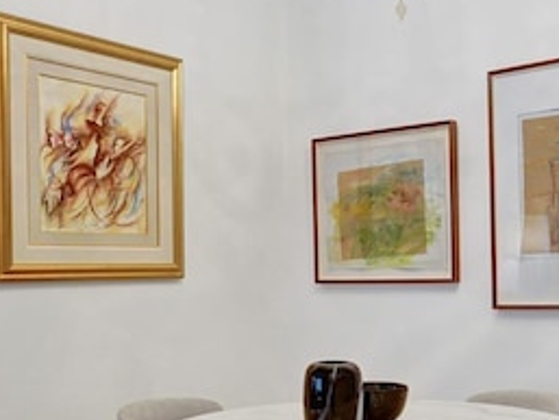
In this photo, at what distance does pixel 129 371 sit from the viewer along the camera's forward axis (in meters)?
3.60

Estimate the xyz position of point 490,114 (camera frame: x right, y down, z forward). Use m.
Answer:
(0.92, -0.42, 3.45)

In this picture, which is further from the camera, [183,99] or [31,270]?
[183,99]

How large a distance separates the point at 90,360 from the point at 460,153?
6.03 feet

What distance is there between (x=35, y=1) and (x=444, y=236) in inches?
76.2

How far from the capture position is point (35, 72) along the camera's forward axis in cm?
339

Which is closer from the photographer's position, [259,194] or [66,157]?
[66,157]

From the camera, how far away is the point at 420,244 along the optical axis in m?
3.71

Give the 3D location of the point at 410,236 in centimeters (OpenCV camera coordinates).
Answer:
(62, 12, 375)

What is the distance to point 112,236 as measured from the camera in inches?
142

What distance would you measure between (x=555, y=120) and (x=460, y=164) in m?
0.51

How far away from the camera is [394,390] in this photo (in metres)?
2.14

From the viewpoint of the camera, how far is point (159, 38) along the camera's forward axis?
387cm

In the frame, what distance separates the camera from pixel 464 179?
357 cm

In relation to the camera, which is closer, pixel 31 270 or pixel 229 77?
pixel 31 270

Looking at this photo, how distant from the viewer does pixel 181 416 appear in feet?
9.26

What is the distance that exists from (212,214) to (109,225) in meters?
0.58

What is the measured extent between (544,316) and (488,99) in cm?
98

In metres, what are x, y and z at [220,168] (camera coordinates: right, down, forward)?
(-0.27, -0.19, 4.07)

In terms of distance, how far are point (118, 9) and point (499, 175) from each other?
1797 millimetres

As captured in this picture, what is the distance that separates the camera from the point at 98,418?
3.48 metres
